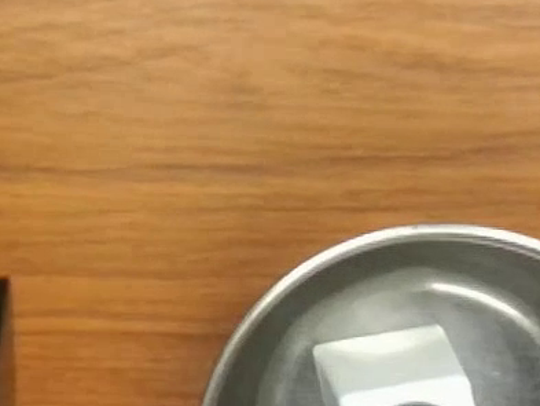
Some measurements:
Q1. From this vantage point, how far off is the point at x=304, y=54?
A1. 30.1cm

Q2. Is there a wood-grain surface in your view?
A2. Yes, there is.

Q3. what is distance between the spot at x=399, y=395 and the point at x=330, y=32
A3. 10.7cm

Q4. What is the distance between the camera and the point at x=217, y=44?
A4. 30.2cm

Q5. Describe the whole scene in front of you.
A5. A brown wood-grain surface fills most of the view. At the lower right is part of a shiny, round metal container with a pale, block-like object in it. A dark shape just shows at the lower left edge.

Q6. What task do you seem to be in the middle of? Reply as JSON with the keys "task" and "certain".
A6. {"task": "possibly picking up or placing a pale object in a round metal container", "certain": false}

